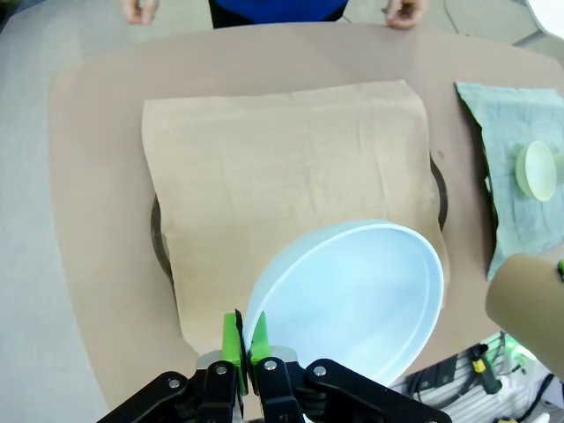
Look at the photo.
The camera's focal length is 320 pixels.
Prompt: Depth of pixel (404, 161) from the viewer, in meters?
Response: 0.453 m

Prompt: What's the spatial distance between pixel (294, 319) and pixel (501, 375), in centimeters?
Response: 88.8 cm

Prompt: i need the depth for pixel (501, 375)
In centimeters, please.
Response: 65.3 cm

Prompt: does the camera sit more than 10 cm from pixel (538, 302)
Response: Yes

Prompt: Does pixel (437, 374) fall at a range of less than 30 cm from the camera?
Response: No

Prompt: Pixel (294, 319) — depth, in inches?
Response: 6.1 in

